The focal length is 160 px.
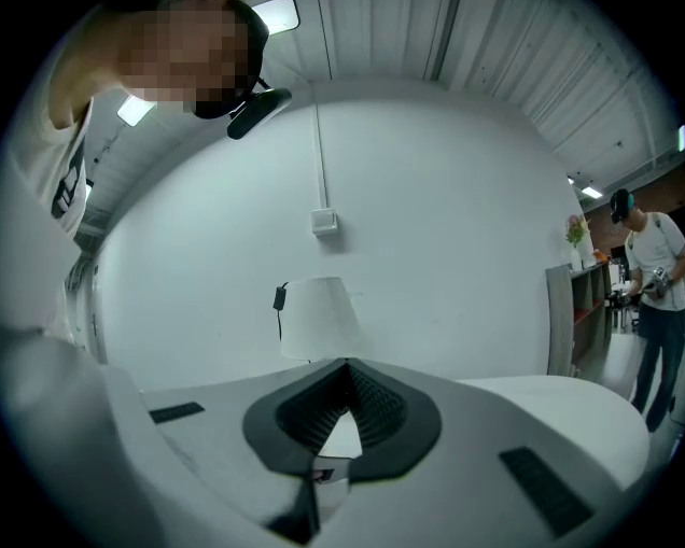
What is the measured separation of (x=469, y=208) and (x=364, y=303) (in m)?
0.58

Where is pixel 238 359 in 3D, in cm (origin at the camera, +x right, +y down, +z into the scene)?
(-42.9, 34.8, 56.1)

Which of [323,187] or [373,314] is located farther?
[323,187]

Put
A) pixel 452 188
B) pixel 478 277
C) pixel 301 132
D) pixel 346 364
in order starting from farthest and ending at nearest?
pixel 301 132, pixel 452 188, pixel 478 277, pixel 346 364

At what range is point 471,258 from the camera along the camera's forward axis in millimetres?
515

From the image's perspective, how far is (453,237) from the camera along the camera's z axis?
0.53 meters

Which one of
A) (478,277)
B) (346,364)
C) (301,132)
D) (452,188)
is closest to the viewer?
(346,364)

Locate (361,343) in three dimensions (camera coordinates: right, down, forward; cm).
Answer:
(6.3, 23.8, 52.4)

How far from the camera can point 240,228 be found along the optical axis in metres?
0.63

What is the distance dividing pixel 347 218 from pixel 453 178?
0.51 metres

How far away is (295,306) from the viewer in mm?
352

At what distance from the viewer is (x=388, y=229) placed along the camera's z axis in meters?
0.56

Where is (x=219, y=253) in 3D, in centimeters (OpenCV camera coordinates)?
(-55.0, -9.2, 62.7)

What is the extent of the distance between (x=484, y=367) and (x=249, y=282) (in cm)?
97.9

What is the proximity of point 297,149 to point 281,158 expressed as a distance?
9.0 cm

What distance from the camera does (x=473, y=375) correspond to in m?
0.45

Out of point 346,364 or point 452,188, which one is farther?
point 452,188

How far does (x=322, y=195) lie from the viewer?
60.0 cm

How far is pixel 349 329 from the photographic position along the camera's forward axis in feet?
1.14

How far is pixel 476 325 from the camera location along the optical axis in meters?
0.48

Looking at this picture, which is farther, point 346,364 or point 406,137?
point 406,137

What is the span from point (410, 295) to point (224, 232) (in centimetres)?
82.0

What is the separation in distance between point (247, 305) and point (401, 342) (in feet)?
1.93
